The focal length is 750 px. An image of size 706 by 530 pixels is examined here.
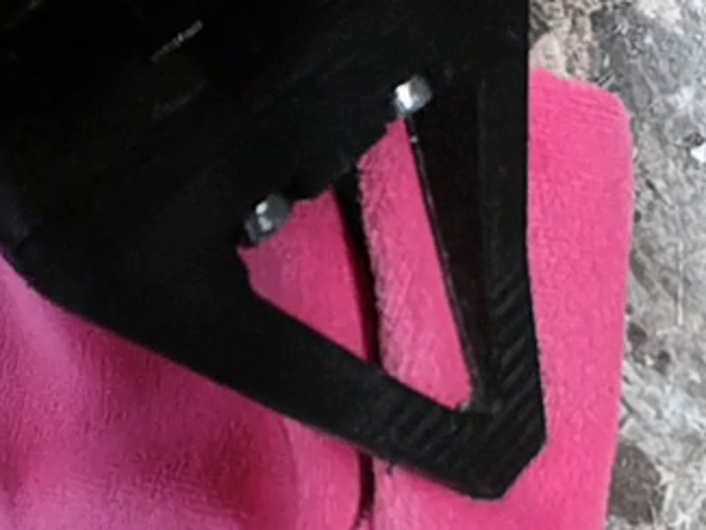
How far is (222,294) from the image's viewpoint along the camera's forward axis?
2.89 inches

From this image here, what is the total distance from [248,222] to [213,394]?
70 millimetres

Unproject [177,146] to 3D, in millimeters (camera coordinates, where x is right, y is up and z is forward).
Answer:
(-16, 11, 66)

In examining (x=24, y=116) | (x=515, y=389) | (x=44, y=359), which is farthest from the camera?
(x=44, y=359)

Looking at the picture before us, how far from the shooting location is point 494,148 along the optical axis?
92mm

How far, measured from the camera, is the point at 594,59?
14.0 cm

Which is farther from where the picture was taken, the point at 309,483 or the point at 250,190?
the point at 309,483

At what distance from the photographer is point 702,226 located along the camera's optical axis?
132 millimetres

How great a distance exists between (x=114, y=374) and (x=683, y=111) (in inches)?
4.86

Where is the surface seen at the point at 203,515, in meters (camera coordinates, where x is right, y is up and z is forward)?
(-0.028, -0.044, 0.127)

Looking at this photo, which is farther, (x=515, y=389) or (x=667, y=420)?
(x=667, y=420)

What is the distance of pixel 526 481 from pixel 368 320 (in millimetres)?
36

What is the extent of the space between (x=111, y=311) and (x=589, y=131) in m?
0.08

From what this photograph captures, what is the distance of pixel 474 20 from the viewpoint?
0.269 ft

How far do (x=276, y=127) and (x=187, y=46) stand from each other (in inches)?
0.47

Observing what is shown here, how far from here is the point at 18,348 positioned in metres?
0.15

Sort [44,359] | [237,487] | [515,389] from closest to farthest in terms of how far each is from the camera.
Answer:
[515,389], [237,487], [44,359]

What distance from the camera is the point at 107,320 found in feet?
0.22

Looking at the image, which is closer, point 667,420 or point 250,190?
point 250,190

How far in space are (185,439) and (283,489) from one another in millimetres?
22

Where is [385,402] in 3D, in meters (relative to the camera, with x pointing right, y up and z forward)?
(0.004, -0.018, 0.096)

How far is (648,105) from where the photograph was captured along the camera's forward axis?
137 mm

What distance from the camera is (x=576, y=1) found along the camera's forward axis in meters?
0.14
